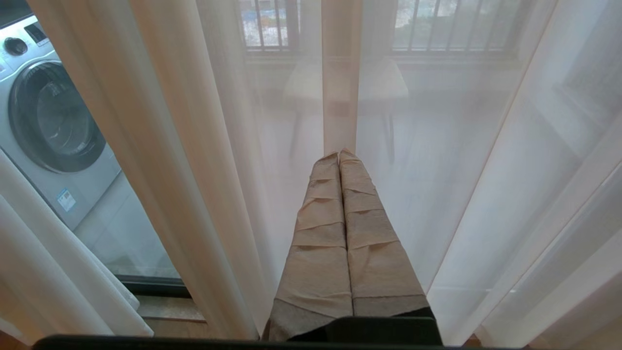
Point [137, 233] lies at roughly 120 cm from the camera.
